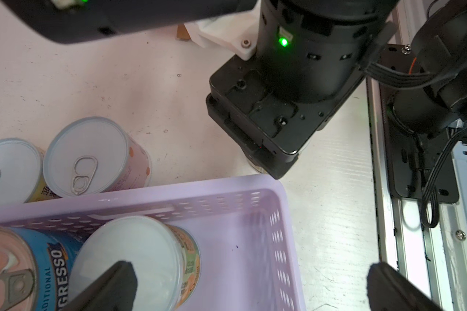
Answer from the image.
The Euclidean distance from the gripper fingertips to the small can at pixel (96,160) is 19 cm.
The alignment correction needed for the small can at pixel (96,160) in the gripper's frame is 14 cm to the left and 3 cm down.
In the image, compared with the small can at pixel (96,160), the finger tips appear lower.
